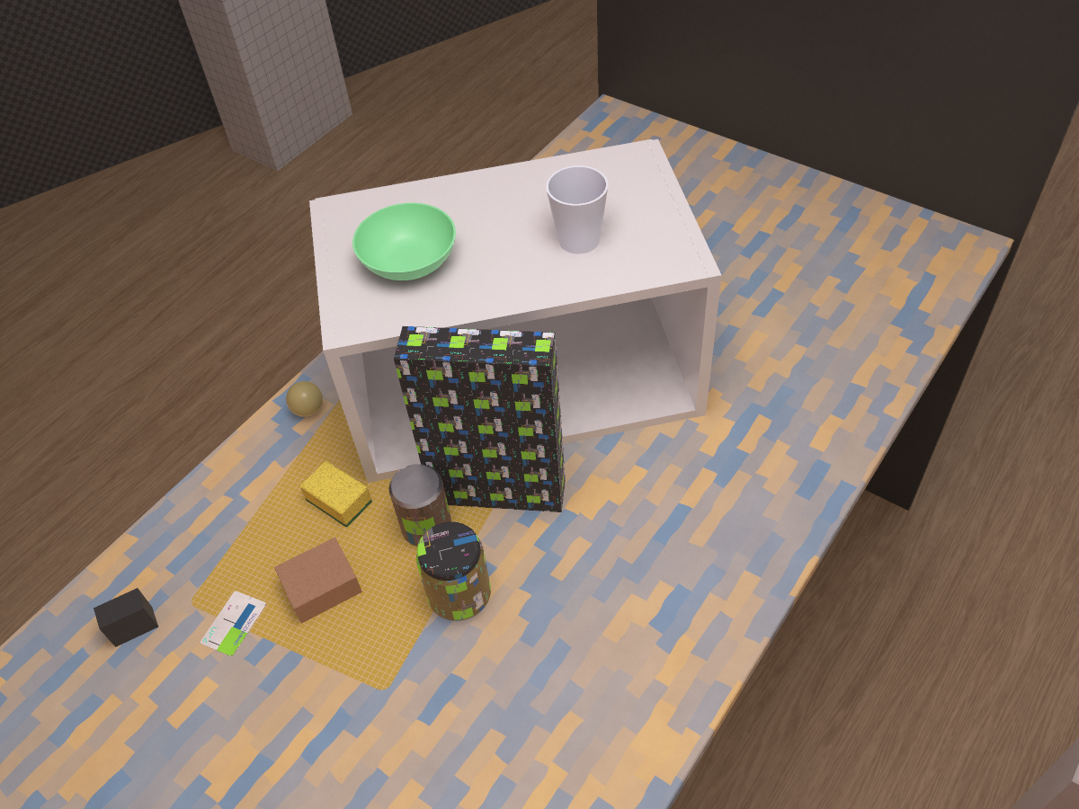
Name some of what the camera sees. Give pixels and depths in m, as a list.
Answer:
- cup [577,218]: 1.312 m
- ball [304,398]: 1.567 m

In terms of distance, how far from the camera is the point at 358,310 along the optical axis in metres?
1.328

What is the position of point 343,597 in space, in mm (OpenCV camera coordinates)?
(-270, 267, 1386)

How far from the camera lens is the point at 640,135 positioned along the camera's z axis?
6.623 ft

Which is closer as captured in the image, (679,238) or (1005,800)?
(679,238)

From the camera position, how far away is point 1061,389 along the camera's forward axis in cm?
263.9

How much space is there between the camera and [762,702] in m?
2.157

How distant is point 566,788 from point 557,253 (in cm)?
69.3

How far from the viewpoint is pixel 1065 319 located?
2792mm

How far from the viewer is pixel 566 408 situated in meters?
1.564

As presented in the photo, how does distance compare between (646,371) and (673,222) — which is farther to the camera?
(646,371)

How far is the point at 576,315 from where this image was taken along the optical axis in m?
1.688

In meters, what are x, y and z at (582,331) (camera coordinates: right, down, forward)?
(0.071, -0.122, 1.666)

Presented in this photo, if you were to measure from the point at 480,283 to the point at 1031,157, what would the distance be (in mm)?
967

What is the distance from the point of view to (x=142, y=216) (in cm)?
331.7

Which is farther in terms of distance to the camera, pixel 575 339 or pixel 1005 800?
pixel 1005 800

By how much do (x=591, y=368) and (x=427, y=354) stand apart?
43.7cm

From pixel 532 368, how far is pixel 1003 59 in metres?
0.950
